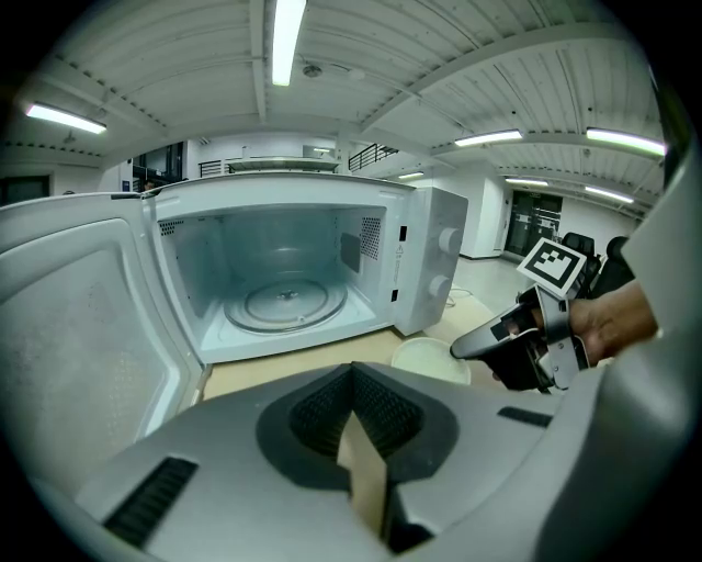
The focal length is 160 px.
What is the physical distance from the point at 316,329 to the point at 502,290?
11.733ft

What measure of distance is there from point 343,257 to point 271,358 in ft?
0.894

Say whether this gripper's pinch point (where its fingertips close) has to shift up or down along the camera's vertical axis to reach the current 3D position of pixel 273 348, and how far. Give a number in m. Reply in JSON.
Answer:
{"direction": "down", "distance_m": 0.051}

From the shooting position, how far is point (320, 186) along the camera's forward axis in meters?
0.174

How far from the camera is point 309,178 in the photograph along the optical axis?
16.6 cm

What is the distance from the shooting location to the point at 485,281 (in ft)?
9.043

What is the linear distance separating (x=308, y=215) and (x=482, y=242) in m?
5.657

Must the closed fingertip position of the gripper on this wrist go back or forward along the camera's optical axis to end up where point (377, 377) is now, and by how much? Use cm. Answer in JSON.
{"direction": "back", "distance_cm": 2.9}

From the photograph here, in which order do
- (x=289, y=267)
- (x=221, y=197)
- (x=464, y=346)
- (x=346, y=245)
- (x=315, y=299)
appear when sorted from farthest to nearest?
(x=289, y=267) > (x=346, y=245) > (x=315, y=299) > (x=464, y=346) > (x=221, y=197)

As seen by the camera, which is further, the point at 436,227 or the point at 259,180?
the point at 436,227

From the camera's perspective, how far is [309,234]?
0.441 metres

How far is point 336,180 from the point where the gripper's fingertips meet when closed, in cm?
18.6

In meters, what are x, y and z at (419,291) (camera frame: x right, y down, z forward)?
(0.114, 0.018, 0.262)

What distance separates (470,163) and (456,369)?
231.90 inches

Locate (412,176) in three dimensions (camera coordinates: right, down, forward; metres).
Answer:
(2.355, -3.947, 5.444)

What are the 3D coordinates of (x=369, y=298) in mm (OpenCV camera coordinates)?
(35, 33, 312)

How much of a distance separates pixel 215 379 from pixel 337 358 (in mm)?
201

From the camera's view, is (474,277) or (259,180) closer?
(259,180)

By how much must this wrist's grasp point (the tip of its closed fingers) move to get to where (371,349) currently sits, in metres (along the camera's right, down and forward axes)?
(0.029, 0.068, 0.169)

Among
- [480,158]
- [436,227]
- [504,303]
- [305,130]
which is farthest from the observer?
[480,158]

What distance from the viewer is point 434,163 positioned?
4.242 m

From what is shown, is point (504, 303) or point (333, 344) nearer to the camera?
point (333, 344)

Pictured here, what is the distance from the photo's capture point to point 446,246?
22.6 centimetres

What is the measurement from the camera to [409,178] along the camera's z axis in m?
5.581

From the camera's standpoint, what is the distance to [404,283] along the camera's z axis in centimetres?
27.2

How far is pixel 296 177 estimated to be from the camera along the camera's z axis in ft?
0.527

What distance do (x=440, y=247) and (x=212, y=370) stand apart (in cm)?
41.5
